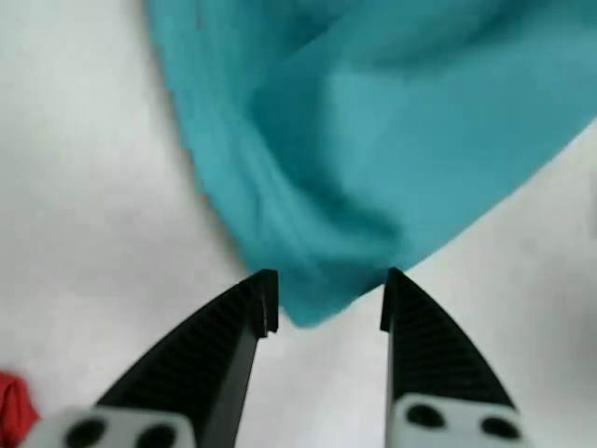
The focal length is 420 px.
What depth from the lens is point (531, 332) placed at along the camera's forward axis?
16.8 cm

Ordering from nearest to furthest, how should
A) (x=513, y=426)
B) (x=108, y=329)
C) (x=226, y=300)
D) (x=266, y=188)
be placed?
(x=513, y=426), (x=226, y=300), (x=266, y=188), (x=108, y=329)

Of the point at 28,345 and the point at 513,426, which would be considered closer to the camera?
the point at 513,426

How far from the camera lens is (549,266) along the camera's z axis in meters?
0.157

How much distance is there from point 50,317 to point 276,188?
10.8cm

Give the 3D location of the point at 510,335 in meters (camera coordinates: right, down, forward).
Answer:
(0.084, 0.045, 0.168)

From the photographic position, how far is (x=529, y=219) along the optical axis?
15.1 cm

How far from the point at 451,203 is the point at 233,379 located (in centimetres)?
9.7

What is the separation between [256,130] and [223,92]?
0.051 feet

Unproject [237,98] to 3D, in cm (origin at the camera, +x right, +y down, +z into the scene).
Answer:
(-2.0, -4.0, 13.5)

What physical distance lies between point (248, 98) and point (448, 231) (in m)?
0.084

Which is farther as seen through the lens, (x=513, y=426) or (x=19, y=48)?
(x=19, y=48)

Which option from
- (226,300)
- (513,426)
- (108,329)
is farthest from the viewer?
(108,329)

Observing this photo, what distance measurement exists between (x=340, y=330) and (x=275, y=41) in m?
0.109

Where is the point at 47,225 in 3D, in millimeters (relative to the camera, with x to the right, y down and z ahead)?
(-92, 1, 155)

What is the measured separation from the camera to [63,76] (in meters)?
0.135

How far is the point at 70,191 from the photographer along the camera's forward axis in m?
0.150

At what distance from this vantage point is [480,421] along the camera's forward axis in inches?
2.87

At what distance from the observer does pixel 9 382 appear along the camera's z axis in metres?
0.172

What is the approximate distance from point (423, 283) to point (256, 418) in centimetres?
9.5

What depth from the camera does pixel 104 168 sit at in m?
0.146

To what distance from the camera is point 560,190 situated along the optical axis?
14.6 cm

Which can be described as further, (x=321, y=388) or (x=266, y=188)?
(x=321, y=388)
